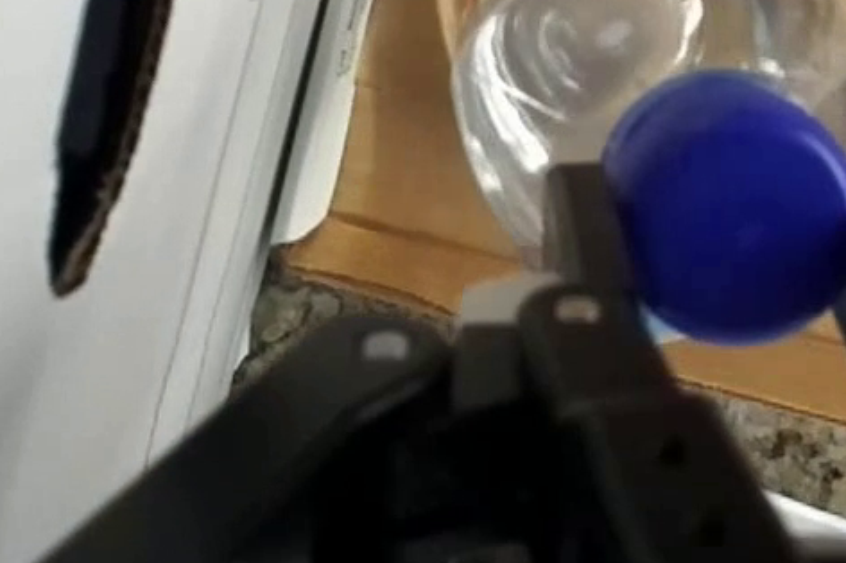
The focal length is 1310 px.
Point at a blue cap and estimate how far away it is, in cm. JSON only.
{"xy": [726, 169], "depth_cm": 14.9}
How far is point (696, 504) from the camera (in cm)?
9.2
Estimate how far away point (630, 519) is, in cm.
9.1
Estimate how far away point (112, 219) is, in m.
0.168
